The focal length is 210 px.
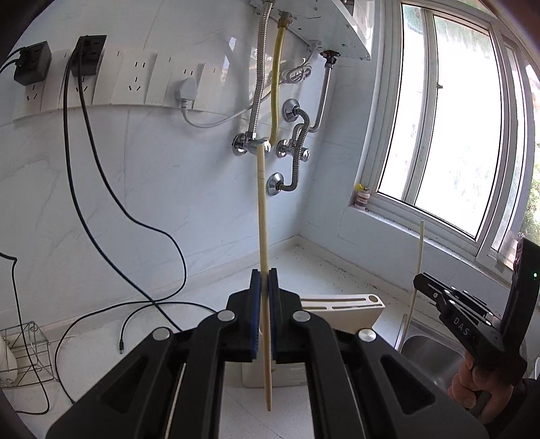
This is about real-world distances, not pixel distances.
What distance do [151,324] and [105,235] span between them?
8.06 inches

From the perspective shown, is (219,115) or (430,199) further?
(430,199)

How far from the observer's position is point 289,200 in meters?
0.648

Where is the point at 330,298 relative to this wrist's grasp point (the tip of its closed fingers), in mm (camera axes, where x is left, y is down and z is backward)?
(-95, 73, -159)

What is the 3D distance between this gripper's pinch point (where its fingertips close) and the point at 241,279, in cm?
44.0

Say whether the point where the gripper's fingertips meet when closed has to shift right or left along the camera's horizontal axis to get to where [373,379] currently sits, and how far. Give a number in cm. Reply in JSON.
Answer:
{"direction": "right", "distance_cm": 3.1}

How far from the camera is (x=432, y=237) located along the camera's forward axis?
522mm

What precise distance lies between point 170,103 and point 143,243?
0.252m

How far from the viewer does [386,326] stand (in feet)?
1.475

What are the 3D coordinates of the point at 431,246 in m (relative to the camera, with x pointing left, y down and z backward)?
(-0.500, 0.060, -0.486)

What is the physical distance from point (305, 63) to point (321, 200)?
45.7 cm

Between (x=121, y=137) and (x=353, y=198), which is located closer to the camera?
(x=121, y=137)

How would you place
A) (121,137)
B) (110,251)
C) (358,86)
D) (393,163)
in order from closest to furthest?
(121,137) < (110,251) < (358,86) < (393,163)

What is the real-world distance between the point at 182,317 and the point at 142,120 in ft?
1.261

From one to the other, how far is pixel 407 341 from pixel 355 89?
784 millimetres

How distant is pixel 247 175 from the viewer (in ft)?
1.543

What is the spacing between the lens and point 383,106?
54.1 cm

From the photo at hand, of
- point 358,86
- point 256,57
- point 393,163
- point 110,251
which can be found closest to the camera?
point 110,251

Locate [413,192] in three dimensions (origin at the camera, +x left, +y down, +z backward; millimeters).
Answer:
(-509, -117, -585)

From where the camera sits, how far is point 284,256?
705 mm

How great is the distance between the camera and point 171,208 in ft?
1.175

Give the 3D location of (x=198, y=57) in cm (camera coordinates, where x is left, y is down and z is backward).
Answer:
(11.5, -28.3, -24.7)

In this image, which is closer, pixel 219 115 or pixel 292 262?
pixel 219 115

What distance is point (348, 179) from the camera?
631 millimetres

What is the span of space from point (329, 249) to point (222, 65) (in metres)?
0.655

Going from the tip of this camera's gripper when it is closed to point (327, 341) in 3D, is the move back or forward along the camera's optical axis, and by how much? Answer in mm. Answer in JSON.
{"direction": "back", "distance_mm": 71}

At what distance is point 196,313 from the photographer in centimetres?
40.8
